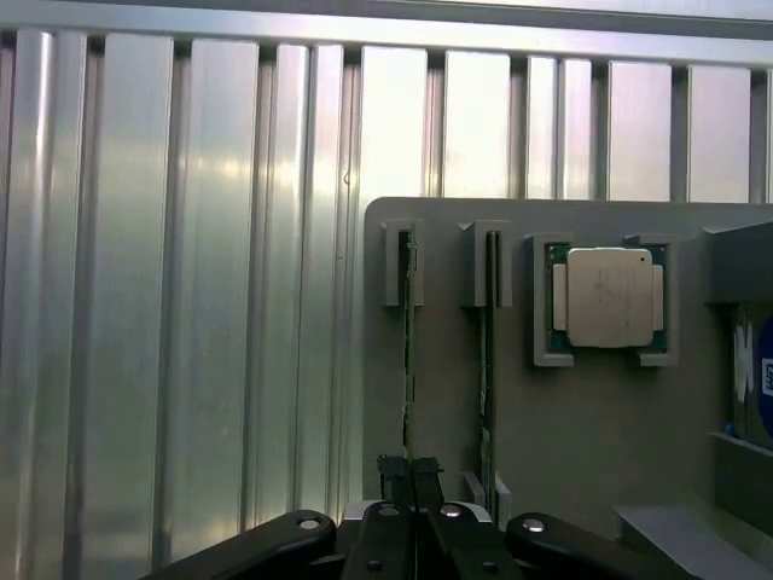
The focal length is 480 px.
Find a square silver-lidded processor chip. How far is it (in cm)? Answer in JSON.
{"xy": [610, 293], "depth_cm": 20.3}
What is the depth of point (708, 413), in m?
0.218
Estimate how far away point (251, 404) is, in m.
0.218
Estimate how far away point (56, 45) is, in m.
0.218
